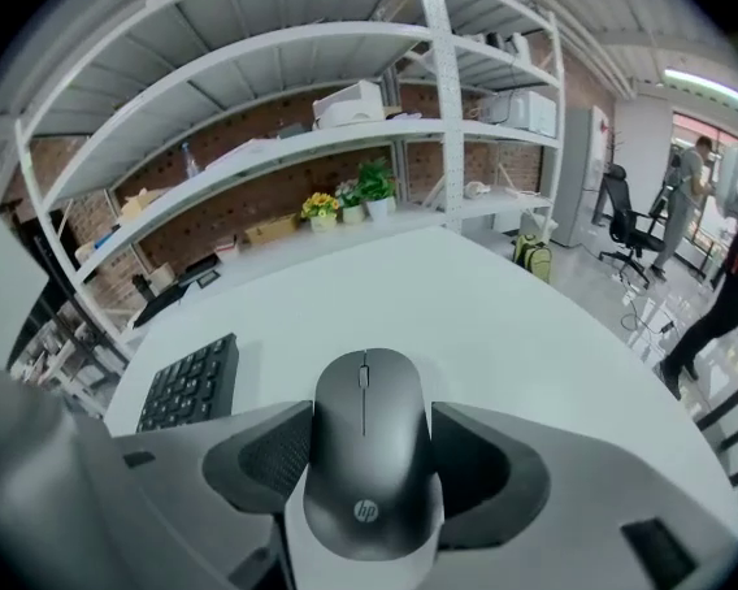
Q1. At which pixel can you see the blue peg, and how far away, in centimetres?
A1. I can't spot any blue peg.

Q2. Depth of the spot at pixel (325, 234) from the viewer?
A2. 94.6 centimeters

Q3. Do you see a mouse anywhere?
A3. Yep

